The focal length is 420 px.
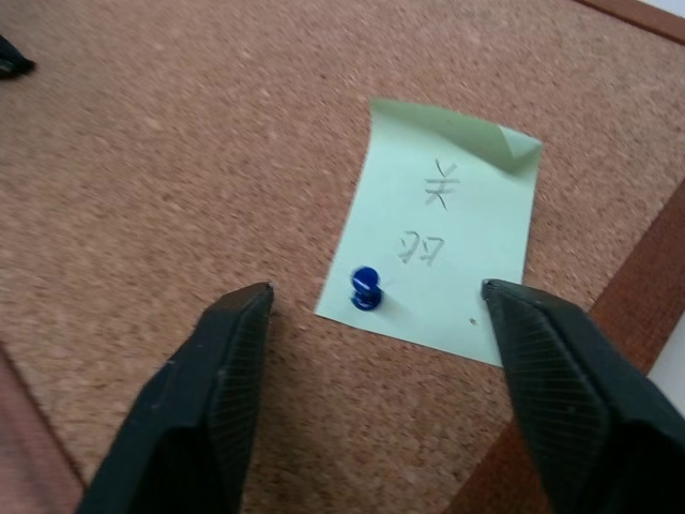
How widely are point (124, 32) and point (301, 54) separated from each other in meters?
0.08

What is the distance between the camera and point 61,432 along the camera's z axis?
0.09 metres

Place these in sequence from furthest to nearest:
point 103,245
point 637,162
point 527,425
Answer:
point 637,162
point 103,245
point 527,425

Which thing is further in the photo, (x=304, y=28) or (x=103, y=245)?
(x=304, y=28)

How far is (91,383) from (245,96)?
0.11 meters

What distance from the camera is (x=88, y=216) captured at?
12.4 centimetres

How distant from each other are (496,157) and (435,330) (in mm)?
65

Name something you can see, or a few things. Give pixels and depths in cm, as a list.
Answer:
- blue pushpin (364, 289): 10.3 cm
- green note (446, 253): 12.0 cm

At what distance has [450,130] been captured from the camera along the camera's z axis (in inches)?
5.62

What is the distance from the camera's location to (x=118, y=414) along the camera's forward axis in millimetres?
95

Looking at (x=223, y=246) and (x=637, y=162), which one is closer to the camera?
(x=223, y=246)

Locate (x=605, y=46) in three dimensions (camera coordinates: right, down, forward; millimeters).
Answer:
(116, -91, 179)

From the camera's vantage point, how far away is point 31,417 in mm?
95

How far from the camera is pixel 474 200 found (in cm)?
13.0

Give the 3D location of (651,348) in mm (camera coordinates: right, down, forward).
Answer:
(79, 23, 104)

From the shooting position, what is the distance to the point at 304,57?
0.17 metres

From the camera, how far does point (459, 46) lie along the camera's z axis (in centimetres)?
17.6

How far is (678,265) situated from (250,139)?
135mm
